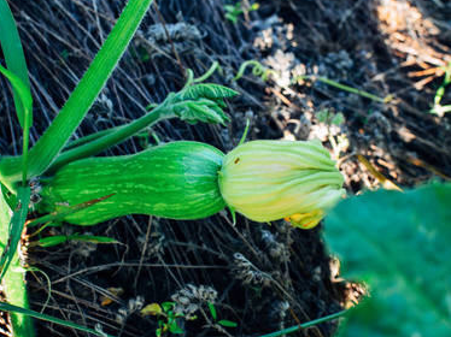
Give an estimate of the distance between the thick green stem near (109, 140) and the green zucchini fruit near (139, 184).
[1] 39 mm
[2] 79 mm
[1] 39 mm
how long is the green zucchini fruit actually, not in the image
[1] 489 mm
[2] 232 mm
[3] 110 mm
[3] 110 mm
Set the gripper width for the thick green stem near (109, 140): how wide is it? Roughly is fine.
8 mm.
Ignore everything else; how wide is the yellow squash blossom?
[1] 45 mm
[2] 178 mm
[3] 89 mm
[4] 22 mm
[1] 45 mm
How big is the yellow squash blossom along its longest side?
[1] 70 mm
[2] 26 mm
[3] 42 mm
[1] 70 mm
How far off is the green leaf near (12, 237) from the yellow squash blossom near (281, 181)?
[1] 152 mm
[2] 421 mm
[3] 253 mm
[1] 152 mm
